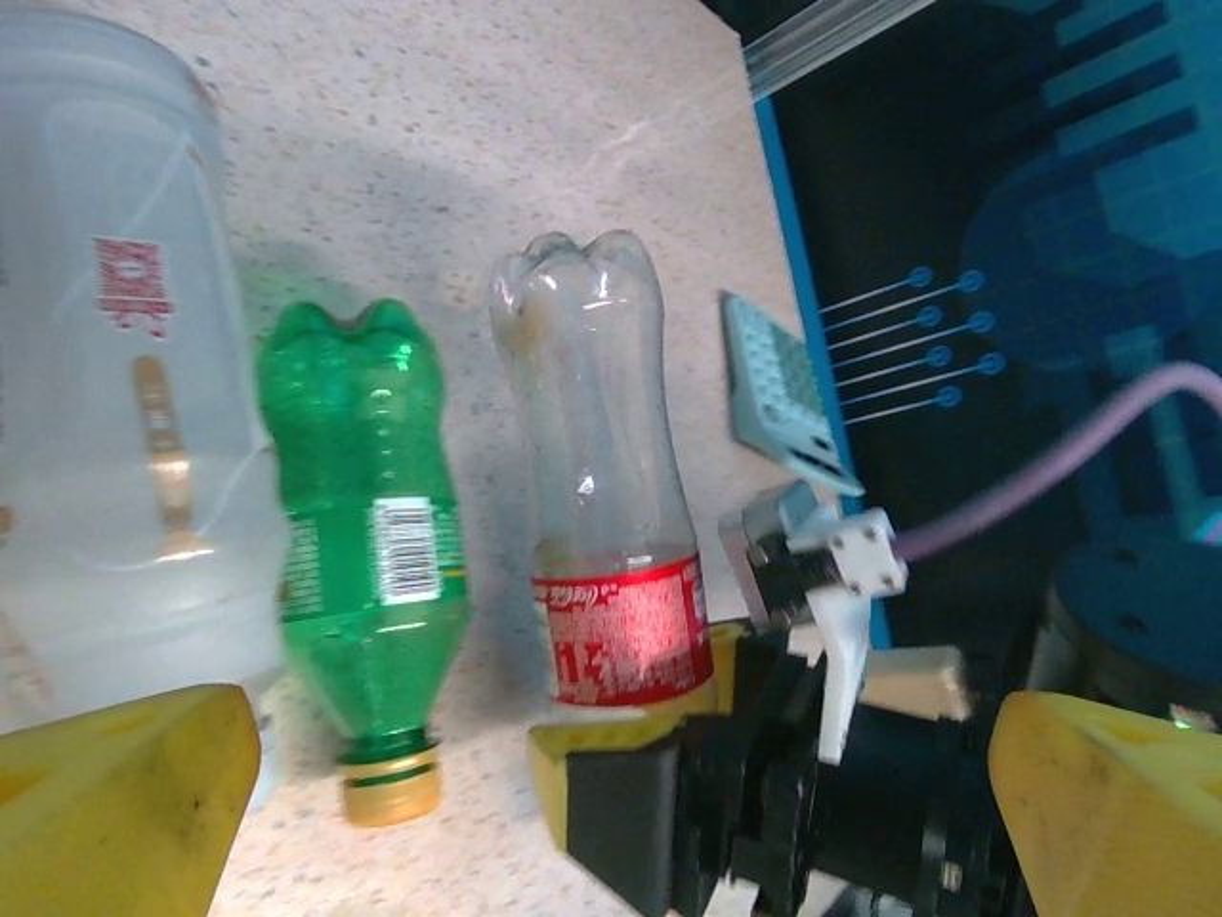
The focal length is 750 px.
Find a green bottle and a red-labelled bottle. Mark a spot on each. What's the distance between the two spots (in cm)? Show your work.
Green bottle: at (350, 392), depth ≈ 22.6 cm
Red-labelled bottle: at (575, 310), depth ≈ 24.8 cm
Difference in the image plane ≈ 7.4 cm
Depth difference = 24.8 - 22.6 = 2.2 cm
Total distance = √(difference in the image plane² + depth difference²) = √(7.4² + 2.2²) = 7.7 cm
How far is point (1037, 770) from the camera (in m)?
0.084
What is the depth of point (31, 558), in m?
0.158
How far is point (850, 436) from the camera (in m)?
0.696
